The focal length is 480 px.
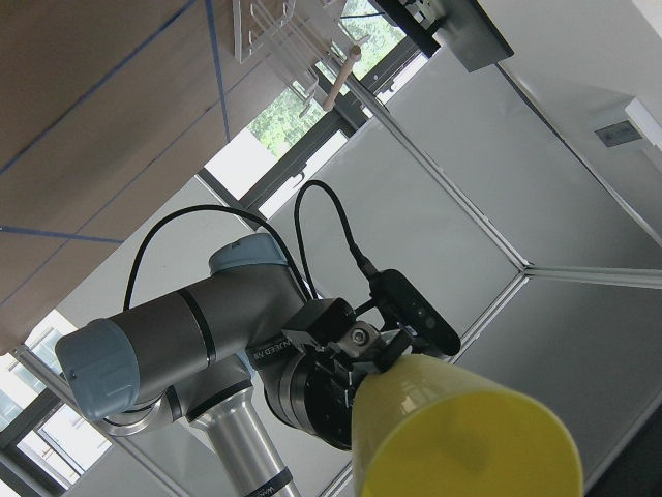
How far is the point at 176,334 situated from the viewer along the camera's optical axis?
410 millimetres

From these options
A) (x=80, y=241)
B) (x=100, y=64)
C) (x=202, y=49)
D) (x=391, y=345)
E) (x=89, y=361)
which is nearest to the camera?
(x=391, y=345)

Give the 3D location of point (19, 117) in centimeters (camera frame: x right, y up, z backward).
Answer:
(-31.3, 13.4, -48.0)

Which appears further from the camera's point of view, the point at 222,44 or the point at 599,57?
the point at 599,57

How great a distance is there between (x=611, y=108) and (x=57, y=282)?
259.4cm

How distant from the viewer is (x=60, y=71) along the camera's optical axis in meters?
0.476

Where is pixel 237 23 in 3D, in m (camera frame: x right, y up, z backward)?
(-0.139, 0.336, -0.709)

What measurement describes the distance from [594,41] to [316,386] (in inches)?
99.33

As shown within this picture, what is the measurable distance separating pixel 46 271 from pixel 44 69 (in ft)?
2.030

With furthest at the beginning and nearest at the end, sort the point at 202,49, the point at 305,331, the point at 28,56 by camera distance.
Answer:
the point at 202,49 → the point at 28,56 → the point at 305,331

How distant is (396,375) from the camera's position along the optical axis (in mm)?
247

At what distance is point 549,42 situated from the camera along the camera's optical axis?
2.477m

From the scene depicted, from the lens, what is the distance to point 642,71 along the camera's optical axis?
2192 millimetres

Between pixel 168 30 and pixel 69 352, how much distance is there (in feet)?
1.310

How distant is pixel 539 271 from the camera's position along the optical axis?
4.679 ft

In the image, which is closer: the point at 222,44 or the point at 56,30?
the point at 56,30

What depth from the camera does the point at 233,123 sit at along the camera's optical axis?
1217mm

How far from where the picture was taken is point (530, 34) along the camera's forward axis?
253.8 centimetres

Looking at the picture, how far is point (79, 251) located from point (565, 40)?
7.946 feet

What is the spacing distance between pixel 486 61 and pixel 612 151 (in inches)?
76.82

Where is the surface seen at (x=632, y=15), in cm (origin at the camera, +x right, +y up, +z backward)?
(127.6, 100.2, -202.5)

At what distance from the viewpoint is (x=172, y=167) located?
1087mm
